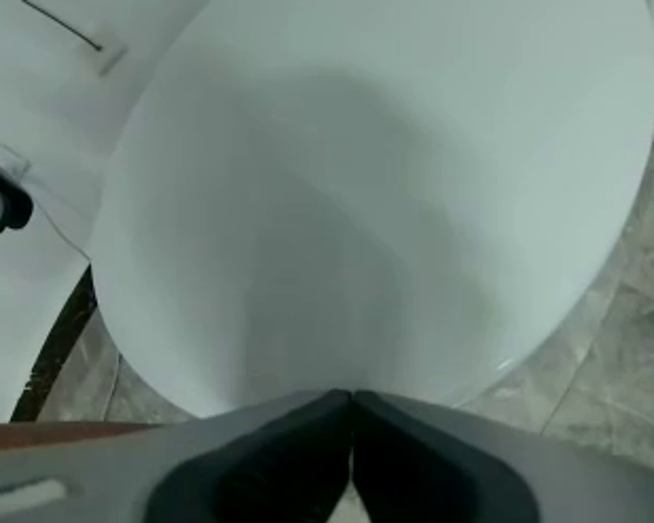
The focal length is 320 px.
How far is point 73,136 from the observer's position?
0.622 metres

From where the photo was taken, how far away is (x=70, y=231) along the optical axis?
2.391 feet

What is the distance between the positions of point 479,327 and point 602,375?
48.2 centimetres

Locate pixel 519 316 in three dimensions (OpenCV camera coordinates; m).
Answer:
(0.075, 0.023, 0.112)

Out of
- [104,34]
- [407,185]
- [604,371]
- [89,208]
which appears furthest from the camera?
[89,208]

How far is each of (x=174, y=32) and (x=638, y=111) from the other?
0.925 meters

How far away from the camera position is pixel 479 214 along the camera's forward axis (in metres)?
0.122

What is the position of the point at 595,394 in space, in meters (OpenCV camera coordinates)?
(0.410, 0.218, 0.383)

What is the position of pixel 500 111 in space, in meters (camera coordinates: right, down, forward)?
(0.079, -0.068, 0.124)

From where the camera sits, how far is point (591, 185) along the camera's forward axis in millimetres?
108

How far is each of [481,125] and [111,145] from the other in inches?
34.55

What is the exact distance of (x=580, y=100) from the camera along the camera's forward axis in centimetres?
11.2

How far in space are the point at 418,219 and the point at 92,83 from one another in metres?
0.842

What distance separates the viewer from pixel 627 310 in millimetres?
396

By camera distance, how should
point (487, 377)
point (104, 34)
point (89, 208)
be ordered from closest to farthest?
point (487, 377)
point (104, 34)
point (89, 208)

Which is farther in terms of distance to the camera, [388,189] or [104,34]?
[104,34]

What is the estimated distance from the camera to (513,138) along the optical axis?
4.75 inches

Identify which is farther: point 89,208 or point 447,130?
point 89,208

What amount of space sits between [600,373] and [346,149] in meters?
0.535

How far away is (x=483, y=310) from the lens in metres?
0.117

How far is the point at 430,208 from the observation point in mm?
129

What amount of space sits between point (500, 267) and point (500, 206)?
26mm
